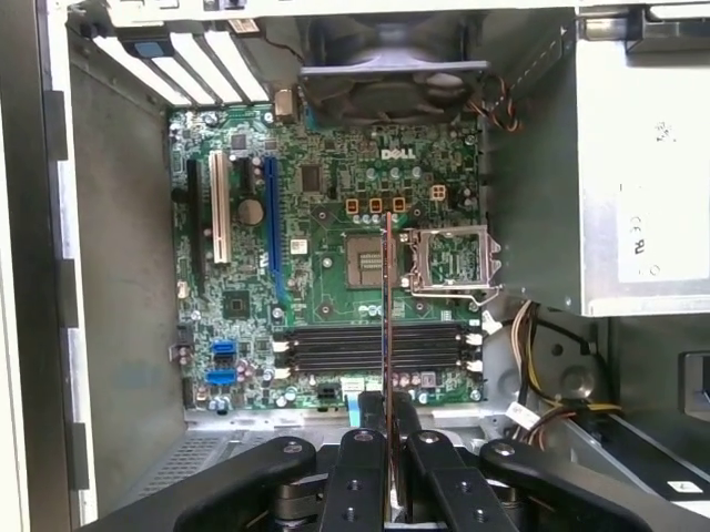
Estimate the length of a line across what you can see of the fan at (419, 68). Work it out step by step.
True size ≈ 8.7 cm
Edge pixels: (300, 72), (487, 66)
Size in the image = √((487 − 300)² + (72 − 66)²) = 187 px
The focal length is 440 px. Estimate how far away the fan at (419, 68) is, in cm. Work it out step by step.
Depth = focal length × true size / size in the image = 440 × 8.7 / 187 = 20.5 cm
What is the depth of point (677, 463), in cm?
24.6
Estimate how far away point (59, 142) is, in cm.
19.6
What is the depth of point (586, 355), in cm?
36.1
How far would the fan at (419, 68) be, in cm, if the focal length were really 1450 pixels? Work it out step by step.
Depth = focal length × true size / size in the image = 1450 × 8.7 / 187 = 67.5 cm
